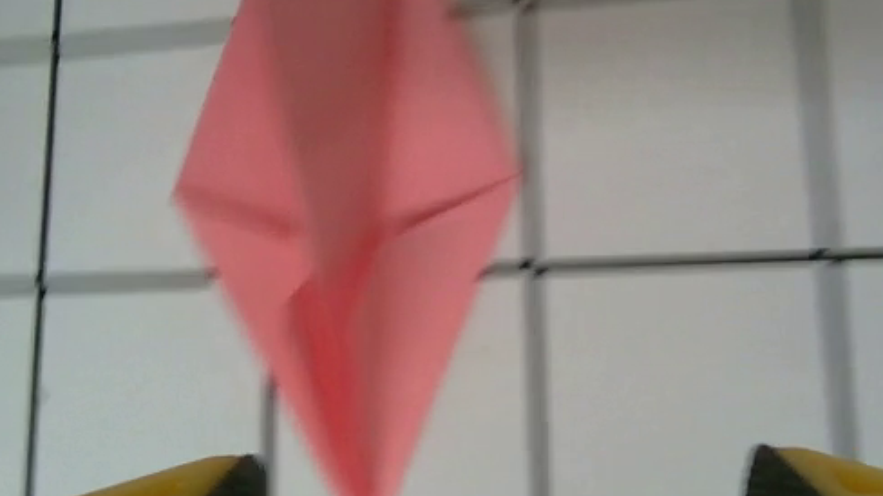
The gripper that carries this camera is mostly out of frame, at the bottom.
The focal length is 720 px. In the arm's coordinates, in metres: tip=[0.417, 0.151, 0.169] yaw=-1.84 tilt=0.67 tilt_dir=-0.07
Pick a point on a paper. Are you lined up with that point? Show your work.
Paper: pixel (348, 183)
Where the gripper would land, going straight down: (576, 410)
Offset right in the image ≈ -0.073 m
Offset up in the image ≈ 0.078 m
Image right, in the arm's axes = (cos(yaw), sin(yaw)) = (cos(-1.84), sin(-1.84)) = (-0.266, -0.964)
Image up, in the arm's axes = (-sin(yaw), cos(yaw)) = (0.964, -0.266)
Move = offset right × image right + offset up × image up = -0.073 × (-0.266, -0.964) + 0.078 × (0.964, -0.266) = (0.095, 0.050) m
Target = tip + move = (0.417, 0.151) + (0.095, 0.050) = (0.512, 0.201) m
Length of the move = √(0.095² + 0.050²) = 0.107 m
Lined up (within 0.02 m)? 0.107 ≥ 0.02, so no
